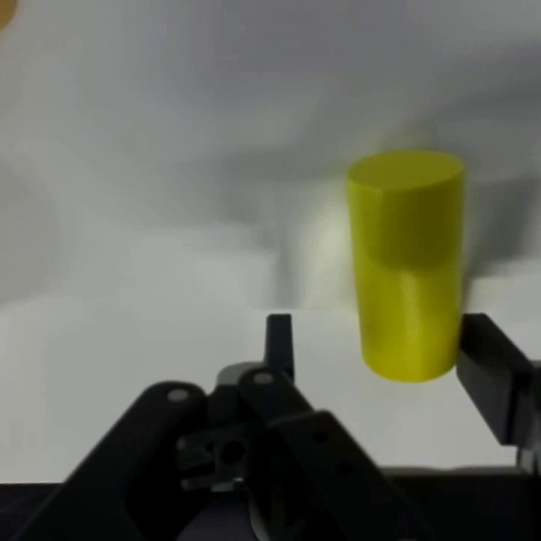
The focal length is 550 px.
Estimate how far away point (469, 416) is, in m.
0.210
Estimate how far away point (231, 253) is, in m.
0.177
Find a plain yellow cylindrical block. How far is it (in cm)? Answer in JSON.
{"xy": [406, 182], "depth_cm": 13.5}
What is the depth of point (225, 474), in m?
0.117
